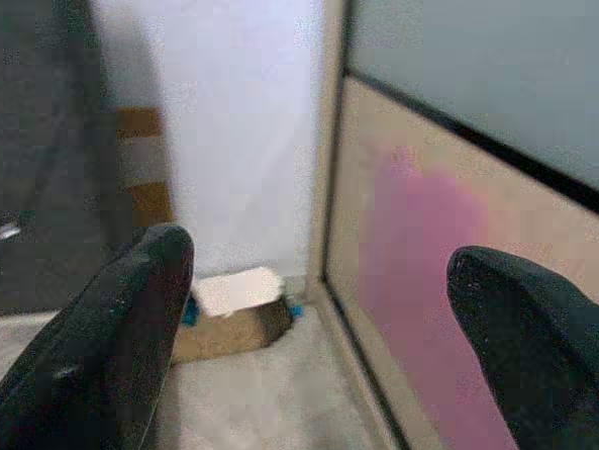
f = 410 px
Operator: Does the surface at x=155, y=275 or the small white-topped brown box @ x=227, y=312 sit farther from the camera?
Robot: I think the small white-topped brown box @ x=227, y=312.
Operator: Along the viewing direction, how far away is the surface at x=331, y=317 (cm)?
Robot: About 104.5 centimeters.
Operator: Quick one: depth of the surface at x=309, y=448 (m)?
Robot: The camera is 0.823 meters from the surface at x=309, y=448.
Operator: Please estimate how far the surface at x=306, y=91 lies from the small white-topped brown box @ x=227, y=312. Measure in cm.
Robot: Estimated: 58.1 centimeters.
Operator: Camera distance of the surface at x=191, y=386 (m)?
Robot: I'd estimate 0.932 meters.
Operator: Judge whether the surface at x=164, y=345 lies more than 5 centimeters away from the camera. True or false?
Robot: True
